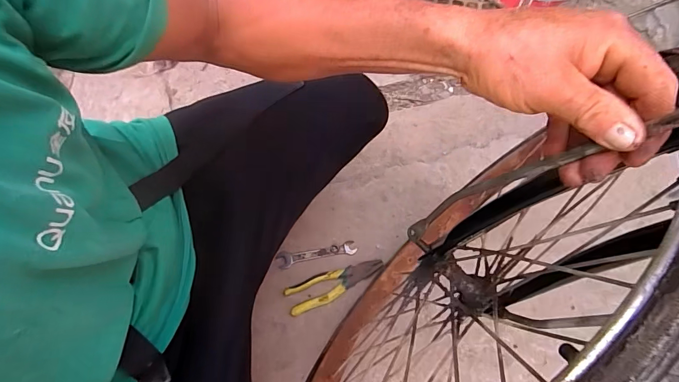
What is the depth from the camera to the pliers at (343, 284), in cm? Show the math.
Edge pixels: (287, 295), (379, 259)
Actual span across the view ~ 19.3 cm
Span in pixels = sqrt((379 - 287)**2 + (295 - 259)**2) = 99 px
Focal length ~ 380 px
Distance = focal length * actual span / span in pixels = 380 * 19.3 / 99 = 74.1 cm
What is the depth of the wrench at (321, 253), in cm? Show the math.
Edge pixels: (276, 260), (354, 243)
Actual span across the view ~ 16.3 cm
Span in pixels = sqrt((354 - 276)**2 + (260 - 243)**2) = 80 px
Distance = focal length * actual span / span in pixels = 380 * 16.3 / 80 = 77.4 cm
